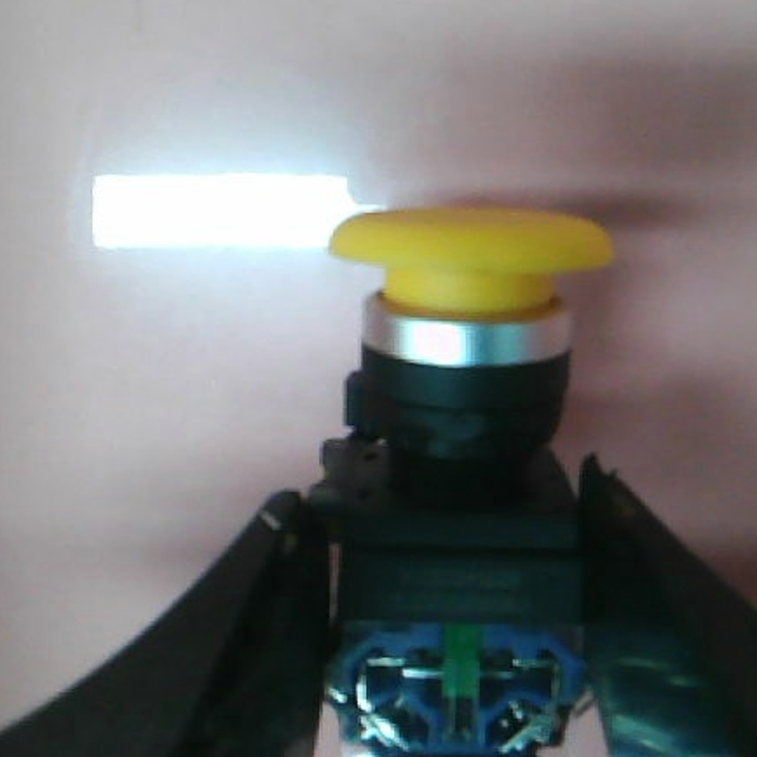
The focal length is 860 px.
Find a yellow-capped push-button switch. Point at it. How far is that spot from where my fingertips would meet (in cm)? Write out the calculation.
Where the fingertips would meet: pixel (454, 553), depth ~ 11.7 cm
Yellow-capped push-button switch: pixel (470, 264), depth ~ 10.1 cm
Ahead = object depth - fingertip depth = 10.1 - 11.7 = -1.6 cm
Right of the fingertips ~ 0.1 cm
Down from the fingertips ~ -3.8 cm
Total distance = sqrt(ahead**2 + right**2 + down**2) = sqrt((-1.6)**2 + 0.1**2 + (-3.8)**2) = 4.1 cm
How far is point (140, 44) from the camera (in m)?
0.155
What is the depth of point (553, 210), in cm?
15.9
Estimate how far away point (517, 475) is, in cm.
11.0
